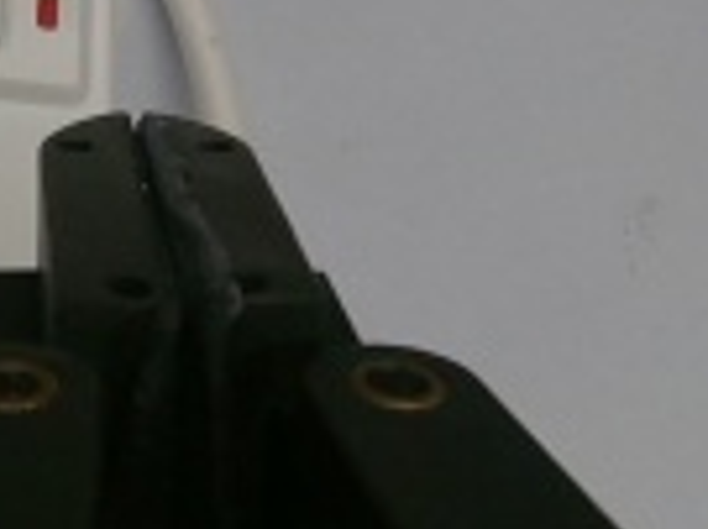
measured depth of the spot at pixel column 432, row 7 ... 232 mm.
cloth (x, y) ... Not in this picture.
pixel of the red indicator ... column 49, row 13
